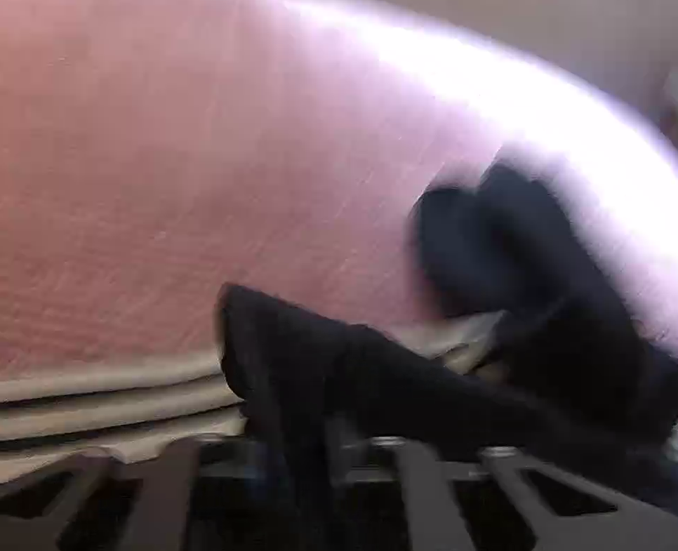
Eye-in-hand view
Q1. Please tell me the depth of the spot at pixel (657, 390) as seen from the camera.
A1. 27.2 cm

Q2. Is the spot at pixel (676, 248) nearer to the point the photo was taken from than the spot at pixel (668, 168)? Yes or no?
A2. Yes

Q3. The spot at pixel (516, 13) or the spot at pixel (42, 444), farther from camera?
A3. The spot at pixel (516, 13)

